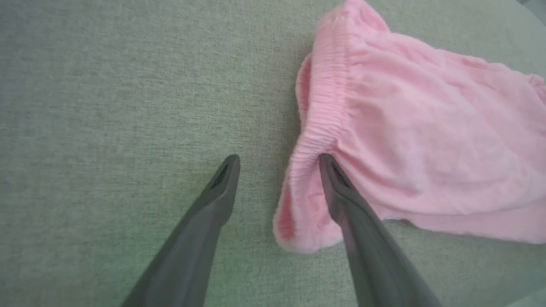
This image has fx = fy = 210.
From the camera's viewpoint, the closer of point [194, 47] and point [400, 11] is point [194, 47].
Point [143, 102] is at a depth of 11 cm.
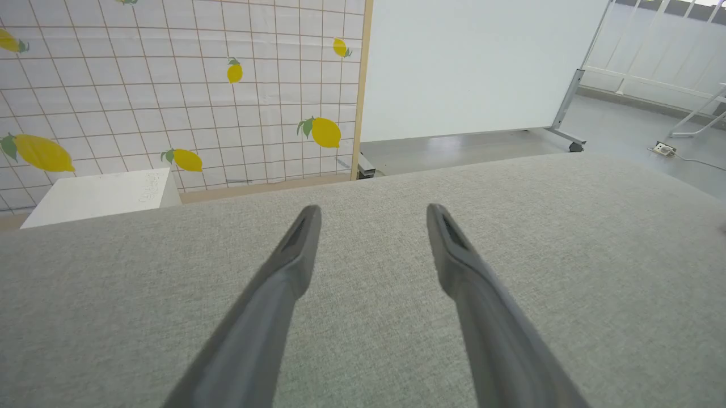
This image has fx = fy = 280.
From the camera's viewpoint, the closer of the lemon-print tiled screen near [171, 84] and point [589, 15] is the lemon-print tiled screen near [171, 84].
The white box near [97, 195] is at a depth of 53 cm.
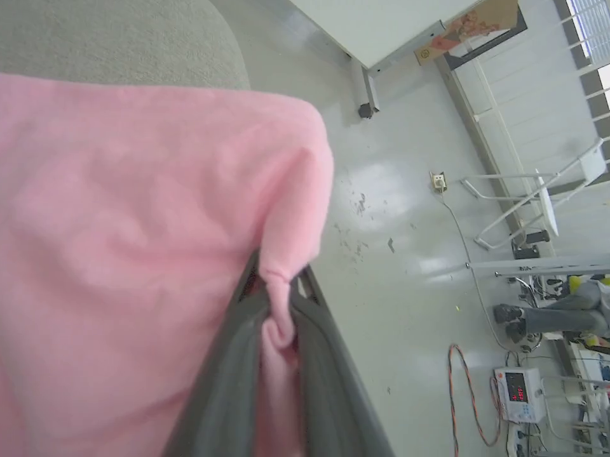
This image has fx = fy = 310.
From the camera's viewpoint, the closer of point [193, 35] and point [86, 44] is point [86, 44].
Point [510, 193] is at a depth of 305 cm.
